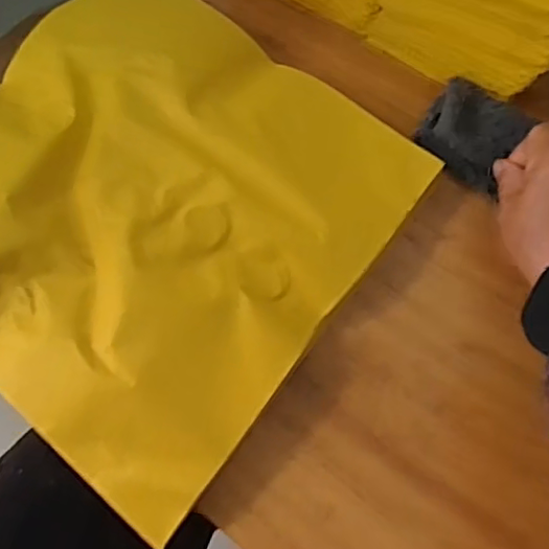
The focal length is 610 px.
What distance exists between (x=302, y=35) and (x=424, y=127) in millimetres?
132

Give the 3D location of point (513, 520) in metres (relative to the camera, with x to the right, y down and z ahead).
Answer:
(0.132, 0.133, 0.374)

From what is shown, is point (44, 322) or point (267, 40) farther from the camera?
point (267, 40)

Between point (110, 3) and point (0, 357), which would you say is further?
point (110, 3)

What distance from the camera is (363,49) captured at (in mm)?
482

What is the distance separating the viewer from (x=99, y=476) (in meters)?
0.352

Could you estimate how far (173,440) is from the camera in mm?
348

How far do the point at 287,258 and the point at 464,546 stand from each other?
18.5cm

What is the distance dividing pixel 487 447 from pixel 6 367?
285 mm

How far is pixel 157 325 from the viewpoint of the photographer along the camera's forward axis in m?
0.362

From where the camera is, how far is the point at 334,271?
1.283 ft

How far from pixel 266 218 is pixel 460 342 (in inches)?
5.76

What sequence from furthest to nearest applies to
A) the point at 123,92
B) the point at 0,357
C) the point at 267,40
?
the point at 267,40 → the point at 123,92 → the point at 0,357

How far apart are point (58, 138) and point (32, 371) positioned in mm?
153

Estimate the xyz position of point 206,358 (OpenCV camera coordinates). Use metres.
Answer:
(-0.040, 0.046, 0.361)

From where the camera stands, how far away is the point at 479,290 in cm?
41.8

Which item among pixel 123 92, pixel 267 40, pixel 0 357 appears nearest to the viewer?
pixel 0 357

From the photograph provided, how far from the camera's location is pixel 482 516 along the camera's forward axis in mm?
374

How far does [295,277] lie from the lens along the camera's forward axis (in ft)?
1.277

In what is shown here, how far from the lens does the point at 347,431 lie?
385 millimetres

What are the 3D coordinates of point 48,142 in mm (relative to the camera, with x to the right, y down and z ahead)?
(-153, -89, 397)

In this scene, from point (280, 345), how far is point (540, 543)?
6.93 inches

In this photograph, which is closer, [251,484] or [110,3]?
[251,484]
